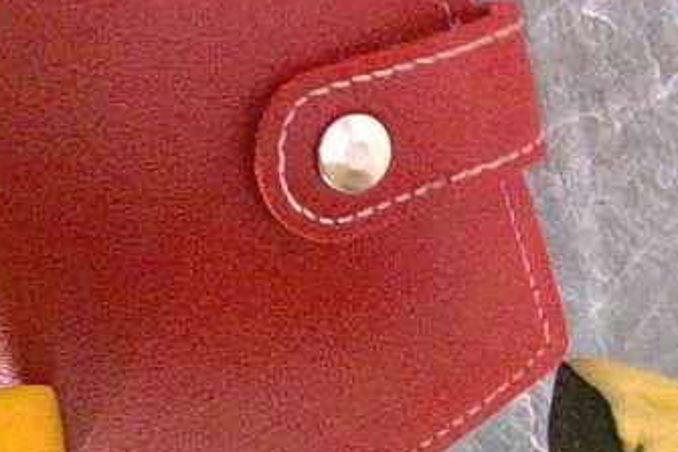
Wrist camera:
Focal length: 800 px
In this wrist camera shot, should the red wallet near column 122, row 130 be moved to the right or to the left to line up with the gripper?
Right
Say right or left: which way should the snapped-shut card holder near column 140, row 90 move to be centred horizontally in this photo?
Right
